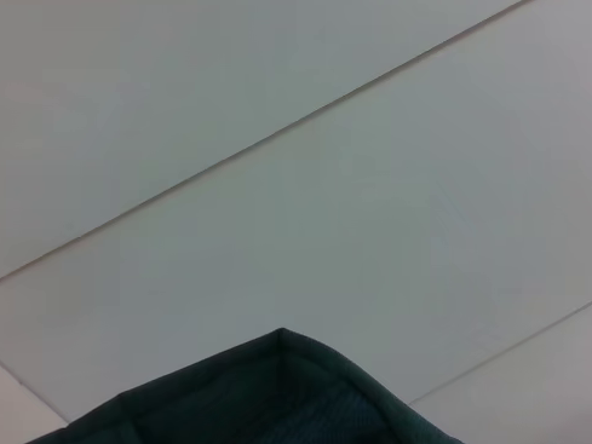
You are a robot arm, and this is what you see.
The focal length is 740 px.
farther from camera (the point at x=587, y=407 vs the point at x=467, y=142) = point at x=587, y=407
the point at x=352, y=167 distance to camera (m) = 0.480
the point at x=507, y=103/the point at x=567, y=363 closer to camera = point at x=507, y=103
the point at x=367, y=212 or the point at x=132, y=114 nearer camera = point at x=132, y=114
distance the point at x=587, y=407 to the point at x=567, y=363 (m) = 0.137
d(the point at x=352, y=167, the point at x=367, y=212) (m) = 0.046
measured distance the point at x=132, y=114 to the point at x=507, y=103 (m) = 0.254
